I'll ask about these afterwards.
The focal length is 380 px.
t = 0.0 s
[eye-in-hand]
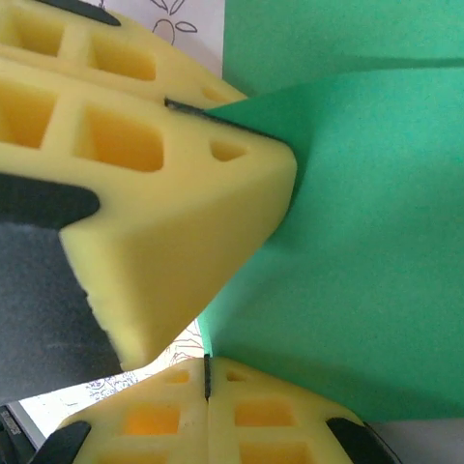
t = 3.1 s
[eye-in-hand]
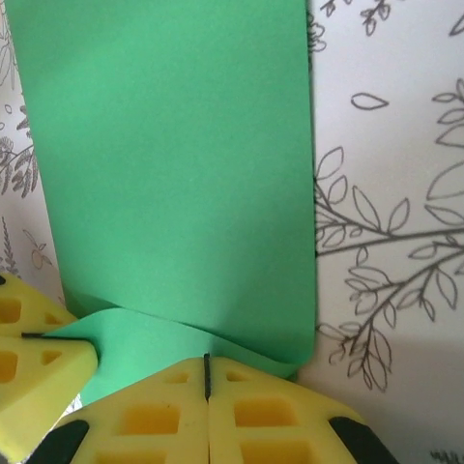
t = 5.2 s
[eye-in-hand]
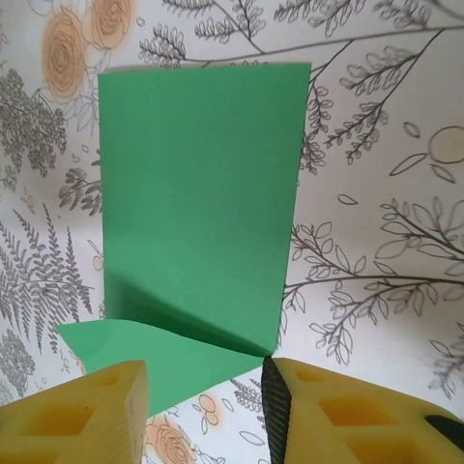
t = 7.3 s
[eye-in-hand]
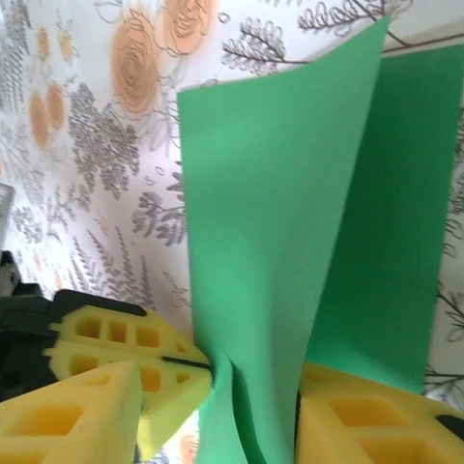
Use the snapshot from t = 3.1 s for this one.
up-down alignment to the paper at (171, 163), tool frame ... Up 48 millimetres
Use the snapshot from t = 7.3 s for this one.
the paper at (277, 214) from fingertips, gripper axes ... Right 21 millimetres, up 29 millimetres, forward 34 millimetres
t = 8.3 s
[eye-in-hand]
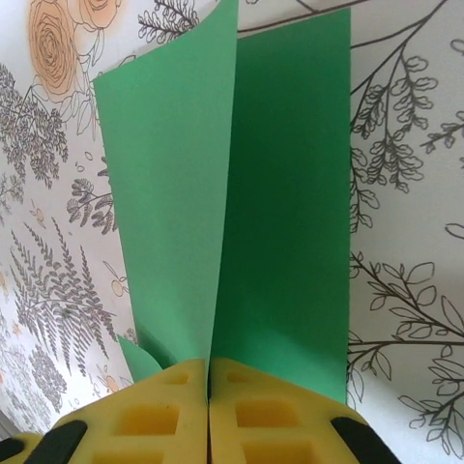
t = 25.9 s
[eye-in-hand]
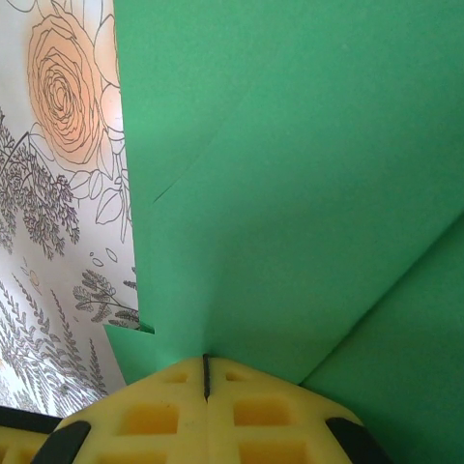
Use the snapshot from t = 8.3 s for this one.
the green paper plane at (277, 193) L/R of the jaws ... Right
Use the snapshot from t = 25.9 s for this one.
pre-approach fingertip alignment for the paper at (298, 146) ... Right 13 millimetres, up 59 millimetres
